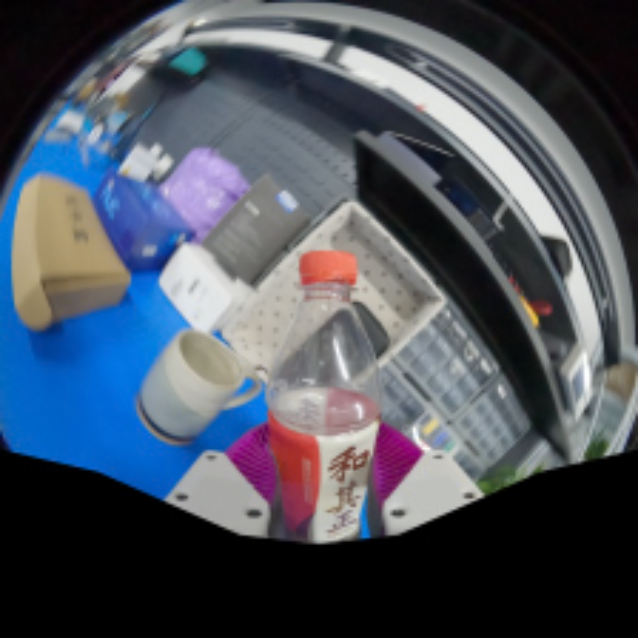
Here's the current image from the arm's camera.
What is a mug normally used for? It is used for drinking hot or cold beverages.
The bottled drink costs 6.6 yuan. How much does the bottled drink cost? 6.6 yuan
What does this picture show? It shows a gripper holding a drink bottle above a blue tabletop scattered with boxes, a mug and a storage bin.
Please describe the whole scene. A fisheye view looks over a cluttered bright blue surface, with a red-capped plastic bottle held between the gripper's purple fingers. Around it are a pale mug with a handle, several boxes, a purple package and a dotted fabric-lined bin. A large dark panel stands on the right, with greenery near the lower right edge.
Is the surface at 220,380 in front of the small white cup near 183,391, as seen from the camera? No.
